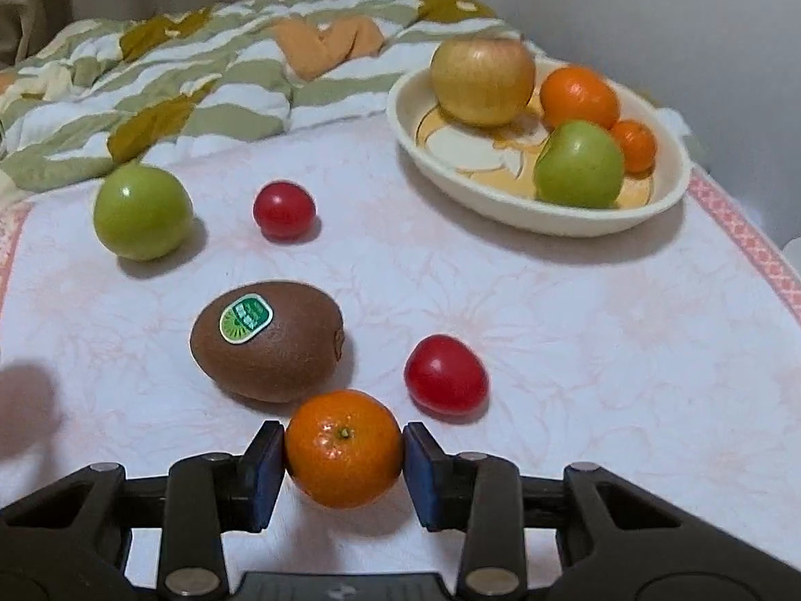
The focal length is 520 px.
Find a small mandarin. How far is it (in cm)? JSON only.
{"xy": [342, 446], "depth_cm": 12.9}
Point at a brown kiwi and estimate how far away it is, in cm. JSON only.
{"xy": [266, 340], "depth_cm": 18.9}
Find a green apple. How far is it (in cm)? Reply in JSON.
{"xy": [142, 221], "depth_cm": 24.6}
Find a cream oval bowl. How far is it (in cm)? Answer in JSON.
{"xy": [573, 221], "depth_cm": 23.4}
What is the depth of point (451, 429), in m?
0.20
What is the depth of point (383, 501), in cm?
18.6
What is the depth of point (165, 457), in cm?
20.2
